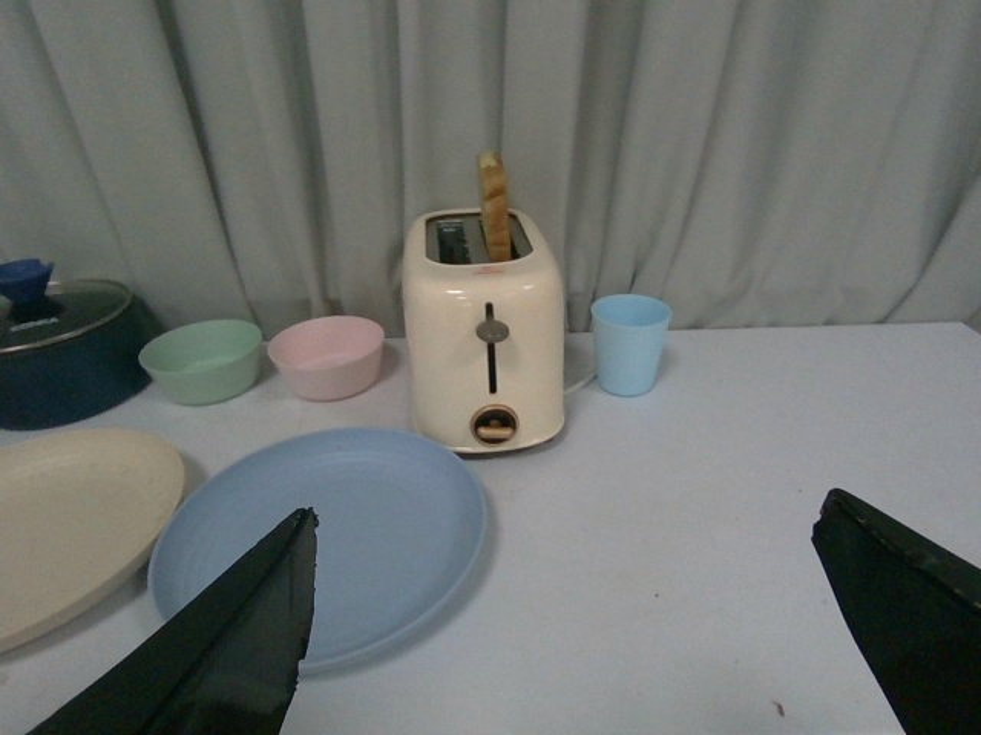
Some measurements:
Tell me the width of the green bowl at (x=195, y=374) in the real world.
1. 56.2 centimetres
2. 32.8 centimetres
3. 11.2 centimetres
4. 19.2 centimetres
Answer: 3
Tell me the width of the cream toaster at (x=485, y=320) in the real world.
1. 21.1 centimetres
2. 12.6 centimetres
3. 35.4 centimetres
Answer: 2
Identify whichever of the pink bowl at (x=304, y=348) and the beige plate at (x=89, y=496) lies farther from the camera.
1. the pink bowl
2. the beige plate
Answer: 1
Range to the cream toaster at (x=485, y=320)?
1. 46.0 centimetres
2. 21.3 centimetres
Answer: 1
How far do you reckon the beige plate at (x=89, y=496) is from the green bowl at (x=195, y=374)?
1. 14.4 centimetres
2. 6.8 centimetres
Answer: 1
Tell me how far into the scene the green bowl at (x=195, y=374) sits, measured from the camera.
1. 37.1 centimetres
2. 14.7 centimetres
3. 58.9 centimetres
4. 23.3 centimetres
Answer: 3
